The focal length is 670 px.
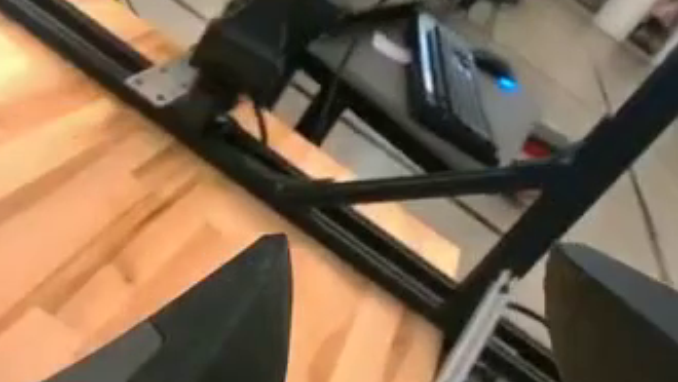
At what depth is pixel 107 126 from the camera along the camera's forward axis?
68.7 centimetres

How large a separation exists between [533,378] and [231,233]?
0.366m

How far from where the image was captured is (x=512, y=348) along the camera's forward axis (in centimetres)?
75.3

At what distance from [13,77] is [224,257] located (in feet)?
0.913

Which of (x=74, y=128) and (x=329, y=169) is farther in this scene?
(x=329, y=169)

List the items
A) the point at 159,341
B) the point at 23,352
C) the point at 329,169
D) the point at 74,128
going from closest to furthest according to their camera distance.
1. the point at 159,341
2. the point at 23,352
3. the point at 74,128
4. the point at 329,169

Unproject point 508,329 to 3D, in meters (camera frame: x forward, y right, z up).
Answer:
(0.737, 0.187, -0.152)

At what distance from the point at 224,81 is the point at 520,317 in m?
0.432

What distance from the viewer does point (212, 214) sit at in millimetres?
679

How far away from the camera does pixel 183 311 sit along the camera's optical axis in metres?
0.079

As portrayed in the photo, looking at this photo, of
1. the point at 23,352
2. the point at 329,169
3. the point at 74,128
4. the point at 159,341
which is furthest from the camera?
the point at 329,169

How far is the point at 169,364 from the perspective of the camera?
0.216 ft

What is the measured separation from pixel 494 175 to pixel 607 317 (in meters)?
0.587

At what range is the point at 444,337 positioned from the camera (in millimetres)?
746

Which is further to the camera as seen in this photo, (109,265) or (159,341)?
(109,265)

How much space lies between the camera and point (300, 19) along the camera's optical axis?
997mm

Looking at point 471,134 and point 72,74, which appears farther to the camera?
point 471,134

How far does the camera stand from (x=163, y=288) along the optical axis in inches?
22.57

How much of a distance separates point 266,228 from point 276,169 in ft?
0.289

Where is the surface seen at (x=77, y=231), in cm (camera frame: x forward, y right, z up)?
(56.6, -21.9, -3.3)

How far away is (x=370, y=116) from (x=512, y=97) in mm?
464

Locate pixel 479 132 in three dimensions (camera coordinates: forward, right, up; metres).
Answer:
(1.003, 0.215, 0.090)

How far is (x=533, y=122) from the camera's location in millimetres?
1308
